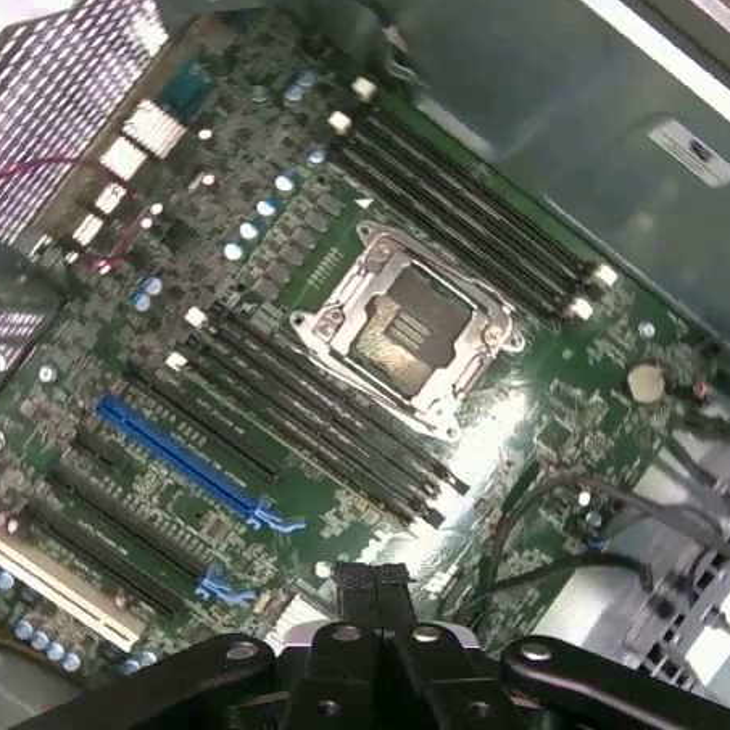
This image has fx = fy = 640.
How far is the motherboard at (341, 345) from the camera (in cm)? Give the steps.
Physical size ≈ 31.6 cm
Edge pixels: (99, 676), (478, 160)
Apparent size = √((478 − 99)² + (676 − 160)²) = 640 px
Depth = focal length × physical size / apparent size = 640 × 31.6 / 640 = 31.6 cm
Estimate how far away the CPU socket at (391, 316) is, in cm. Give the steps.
Physical size ≈ 8.4 cm
Edge pixels: (340, 283), (481, 376)
Apparent size = √((481 − 340)² + (376 − 283)²) = 169 px
Depth = focal length × physical size / apparent size = 640 × 8.4 / 169 = 31.8 cm
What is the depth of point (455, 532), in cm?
32.0
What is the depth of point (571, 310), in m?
0.307
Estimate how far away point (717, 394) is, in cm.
34.7
